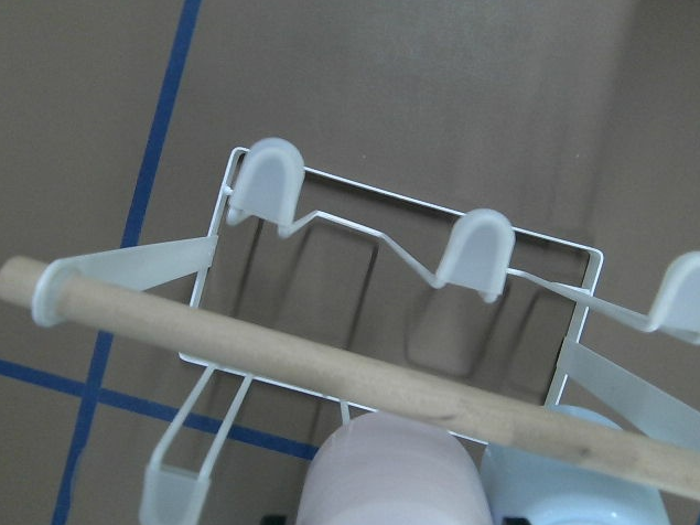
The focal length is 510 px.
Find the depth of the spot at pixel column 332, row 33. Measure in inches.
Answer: 12.0 in
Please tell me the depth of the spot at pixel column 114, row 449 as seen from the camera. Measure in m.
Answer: 0.326 m
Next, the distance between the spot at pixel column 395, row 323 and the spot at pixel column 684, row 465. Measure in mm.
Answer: 186 mm
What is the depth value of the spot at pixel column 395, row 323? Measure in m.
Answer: 0.316 m
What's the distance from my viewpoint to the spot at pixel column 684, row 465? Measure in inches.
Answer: 5.6 in
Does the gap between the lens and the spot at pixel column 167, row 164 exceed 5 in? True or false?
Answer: true
